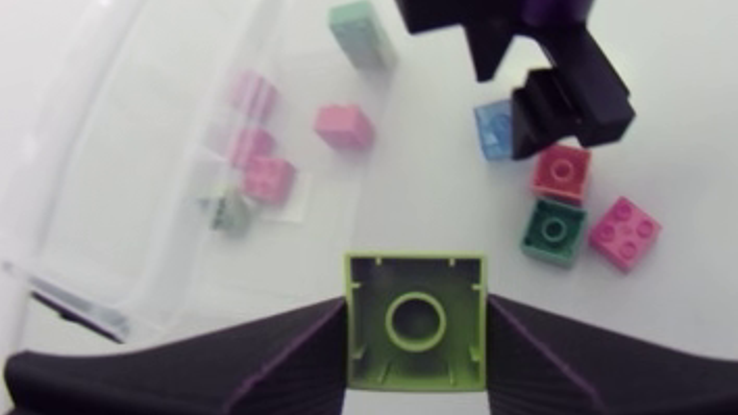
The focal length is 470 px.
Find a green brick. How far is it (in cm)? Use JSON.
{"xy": [413, 293], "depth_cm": 10.6}
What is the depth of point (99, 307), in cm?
14.8
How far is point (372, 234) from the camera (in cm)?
31.9
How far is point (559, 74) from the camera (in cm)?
19.7
